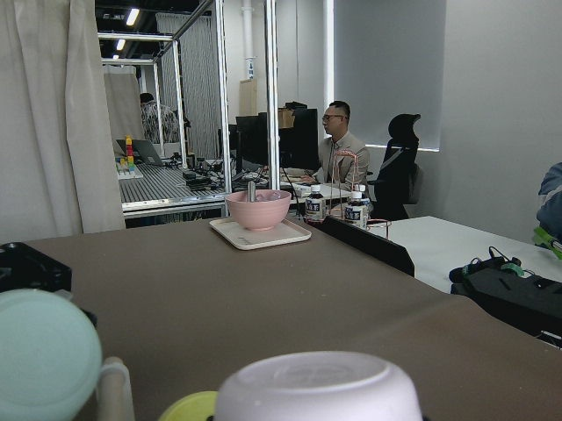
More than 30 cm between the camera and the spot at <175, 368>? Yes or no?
yes

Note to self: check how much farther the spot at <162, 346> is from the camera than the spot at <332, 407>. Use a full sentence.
In this image, the spot at <162, 346> is behind the spot at <332, 407> by roughly 48.5 cm.

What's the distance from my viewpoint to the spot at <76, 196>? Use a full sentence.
The spot at <76, 196> lies at roughly 169.7 cm from the camera.

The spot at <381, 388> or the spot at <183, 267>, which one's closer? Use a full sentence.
The nearer to the camera, of the spot at <183, 267> and the spot at <381, 388>, is the spot at <381, 388>.

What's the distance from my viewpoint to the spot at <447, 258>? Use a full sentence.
The camera's distance to the spot at <447, 258> comes out to 120.3 cm.

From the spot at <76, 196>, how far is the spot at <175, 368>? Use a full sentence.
distance from the spot at <76, 196> to the spot at <175, 368> is roughly 138.5 cm

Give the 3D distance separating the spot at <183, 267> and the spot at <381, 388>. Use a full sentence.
The spot at <183, 267> and the spot at <381, 388> are 84.1 cm apart.

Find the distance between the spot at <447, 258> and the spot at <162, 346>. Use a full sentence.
The distance of the spot at <447, 258> from the spot at <162, 346> is about 90.2 cm.

